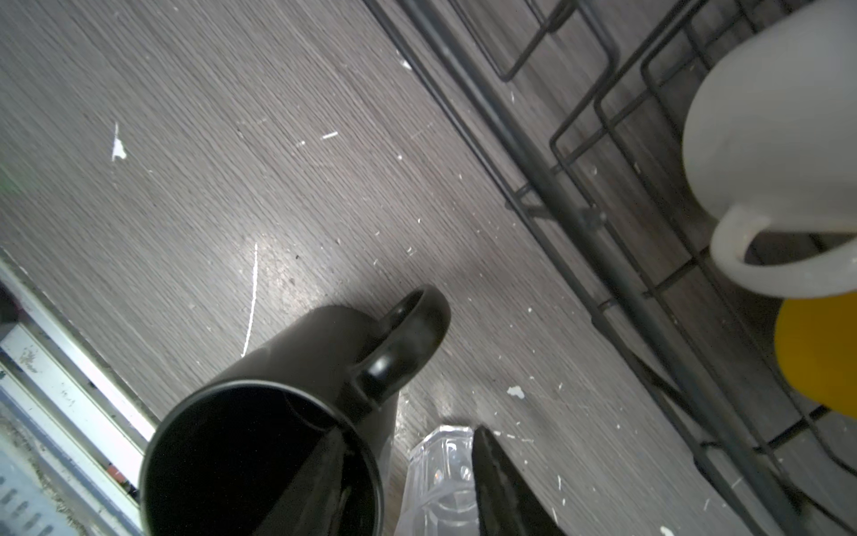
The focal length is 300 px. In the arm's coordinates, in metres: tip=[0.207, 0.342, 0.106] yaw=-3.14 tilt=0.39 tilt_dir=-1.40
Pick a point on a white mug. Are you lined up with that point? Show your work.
White mug: pixel (766, 198)
Where the gripper would land: (416, 343)
Offset right in the picture ≈ 0.139 m
Offset up in the picture ≈ 0.075 m
Picture right, in the arm's axes = (cos(yaw), sin(yaw)) = (cos(-3.14), sin(-3.14)) = (-1.000, -0.002)
Picture up, in the arm's axes = (-sin(yaw), cos(yaw)) = (0.002, -1.000)
Move = offset right · picture right + offset up · picture up = 0.139 · (-1.000, -0.002) + 0.075 · (0.002, -1.000) = (-0.139, -0.075) m
Target = tip + move = (0.207, 0.342) + (-0.139, -0.075) = (0.068, 0.267) m
Distance to move = √((-0.139)² + (-0.075)²) = 0.158 m
Lined up (within 0.02 m)? 0.158 ≥ 0.02, so no
